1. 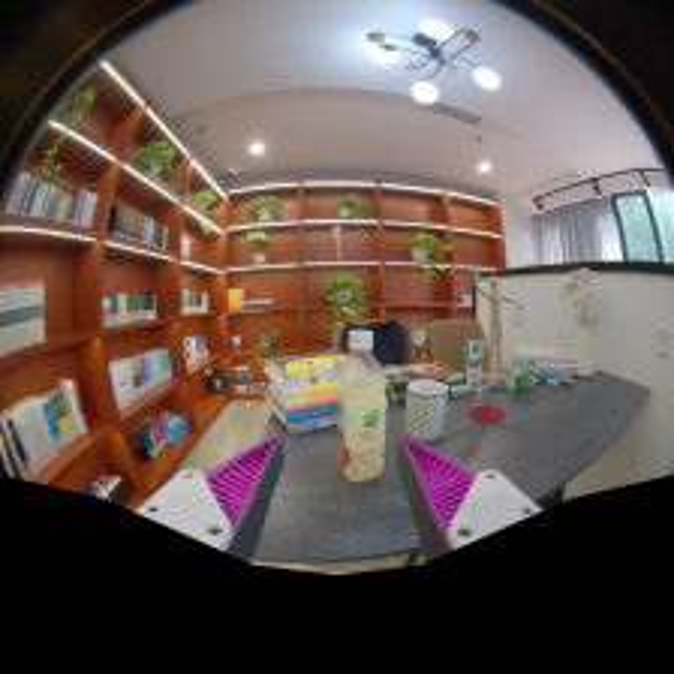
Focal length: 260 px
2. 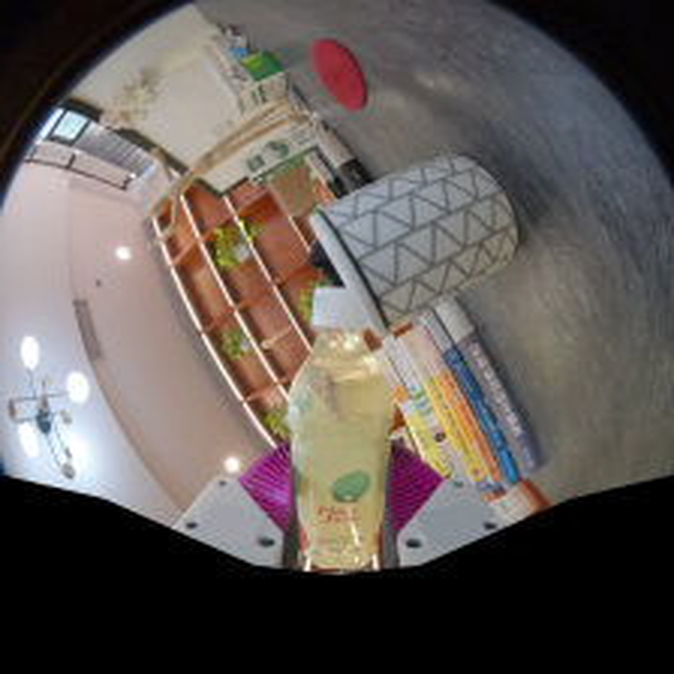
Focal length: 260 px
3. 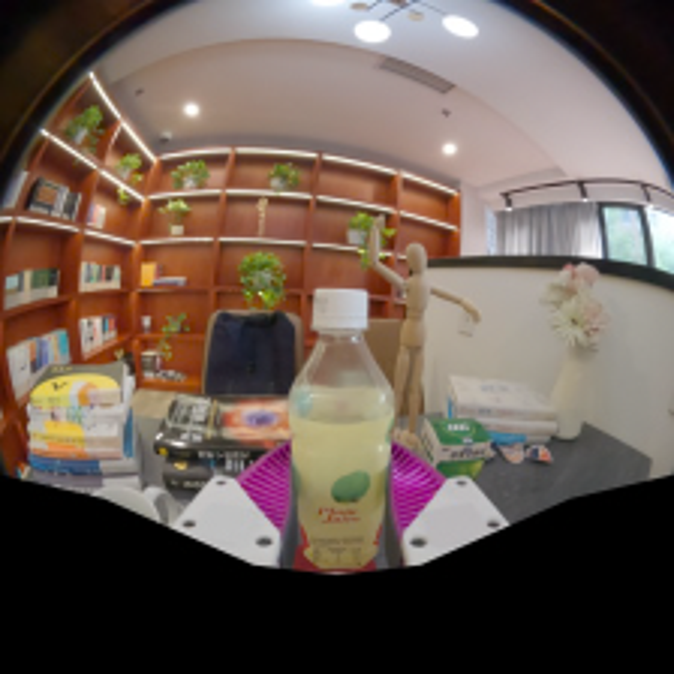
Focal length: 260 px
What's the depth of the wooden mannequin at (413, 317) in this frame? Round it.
Around 0.4m.
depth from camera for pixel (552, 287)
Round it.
I'd estimate 0.4m.
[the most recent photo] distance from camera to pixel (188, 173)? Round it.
I'd say 1.7m.
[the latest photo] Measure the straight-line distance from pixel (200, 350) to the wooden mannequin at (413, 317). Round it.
Straight line: 2.4m.
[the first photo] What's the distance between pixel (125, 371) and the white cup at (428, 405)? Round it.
My estimate is 1.5m.
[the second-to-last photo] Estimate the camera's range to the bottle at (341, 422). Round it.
0.1m from the camera.
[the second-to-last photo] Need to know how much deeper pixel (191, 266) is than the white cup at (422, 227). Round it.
About 2.4m further away.
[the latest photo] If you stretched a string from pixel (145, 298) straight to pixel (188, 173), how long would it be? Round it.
Somewhere around 1.3m.
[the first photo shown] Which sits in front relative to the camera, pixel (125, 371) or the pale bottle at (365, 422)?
Pretty sure it's the pale bottle at (365, 422).
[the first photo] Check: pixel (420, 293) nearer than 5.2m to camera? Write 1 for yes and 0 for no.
1
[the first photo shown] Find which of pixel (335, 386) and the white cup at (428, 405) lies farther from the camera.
Pixel (335, 386) is farther.
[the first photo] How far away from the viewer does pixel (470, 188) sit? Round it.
Somewhere near 2.6m.
